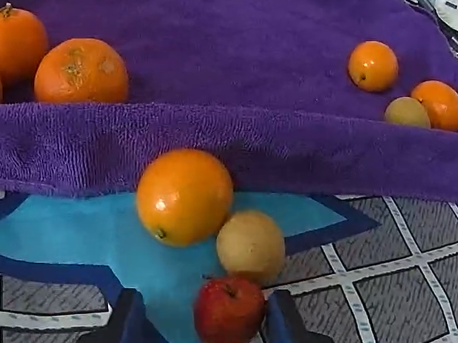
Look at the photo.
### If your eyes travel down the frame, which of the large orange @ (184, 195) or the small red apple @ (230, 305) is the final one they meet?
the small red apple

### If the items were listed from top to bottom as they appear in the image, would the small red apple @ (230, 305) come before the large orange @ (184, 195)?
no

